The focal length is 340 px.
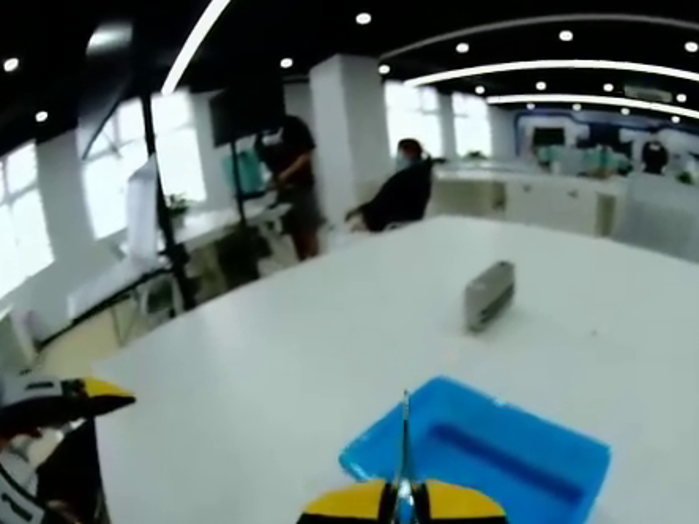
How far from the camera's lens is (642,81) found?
278.4 cm

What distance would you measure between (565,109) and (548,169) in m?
1.607

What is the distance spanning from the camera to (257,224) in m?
2.103

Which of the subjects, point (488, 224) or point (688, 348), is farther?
point (488, 224)

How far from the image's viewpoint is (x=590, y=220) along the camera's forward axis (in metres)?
1.928

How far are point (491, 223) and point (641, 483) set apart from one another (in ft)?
3.083

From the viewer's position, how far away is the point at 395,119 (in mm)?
4831

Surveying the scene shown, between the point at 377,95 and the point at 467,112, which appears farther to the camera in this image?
the point at 467,112

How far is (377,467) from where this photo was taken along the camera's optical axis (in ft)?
0.759

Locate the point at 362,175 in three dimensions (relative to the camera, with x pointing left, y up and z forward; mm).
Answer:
(-125, 1007, 3845)

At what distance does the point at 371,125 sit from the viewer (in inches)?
148.38

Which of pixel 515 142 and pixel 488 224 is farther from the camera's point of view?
pixel 515 142

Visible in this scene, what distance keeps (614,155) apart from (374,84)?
332.6 cm

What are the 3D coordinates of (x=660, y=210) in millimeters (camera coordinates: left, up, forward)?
(-1228, 283, 922)

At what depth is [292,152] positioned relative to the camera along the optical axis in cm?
241.5

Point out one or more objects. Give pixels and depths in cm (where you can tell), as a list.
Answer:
- metal tweezers [404,460]
- blue container [480,460]: 23.1 cm

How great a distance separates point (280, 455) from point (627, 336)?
18.56 inches

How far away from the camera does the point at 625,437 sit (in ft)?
0.660
